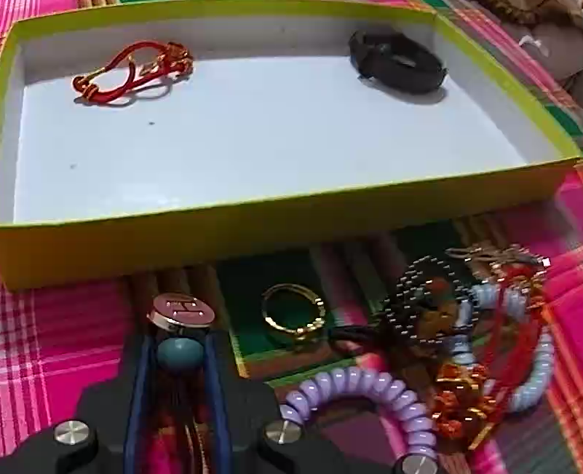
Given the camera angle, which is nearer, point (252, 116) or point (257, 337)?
point (257, 337)

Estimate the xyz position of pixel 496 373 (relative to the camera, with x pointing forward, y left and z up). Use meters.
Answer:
(0.155, -0.082, -0.051)

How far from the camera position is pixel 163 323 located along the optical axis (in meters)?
0.117

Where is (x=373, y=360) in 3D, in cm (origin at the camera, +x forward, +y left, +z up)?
(14.7, -2.9, -4.1)

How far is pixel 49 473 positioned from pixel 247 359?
8.4 centimetres

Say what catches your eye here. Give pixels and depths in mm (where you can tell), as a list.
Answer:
- black band [400,68]
- lilac spiral tie [365,403]
- yellow-green box [254,224]: 141 mm
- teal bead [179,354]: 110 mm
- red cord bracelet [134,74]
- gold ring [293,309]

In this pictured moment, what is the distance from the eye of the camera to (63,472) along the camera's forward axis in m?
0.060

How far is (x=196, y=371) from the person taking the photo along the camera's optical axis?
113mm

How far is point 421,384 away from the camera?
0.476 ft

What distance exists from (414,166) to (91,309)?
0.520 feet

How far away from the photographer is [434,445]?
0.421 ft

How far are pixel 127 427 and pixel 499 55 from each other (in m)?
0.400

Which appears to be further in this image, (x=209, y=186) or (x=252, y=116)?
(x=252, y=116)

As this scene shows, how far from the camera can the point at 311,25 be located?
25.5 centimetres

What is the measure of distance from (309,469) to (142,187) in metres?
0.129

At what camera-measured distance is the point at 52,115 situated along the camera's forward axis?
0.182 meters

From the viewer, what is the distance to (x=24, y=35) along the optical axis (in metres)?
0.185
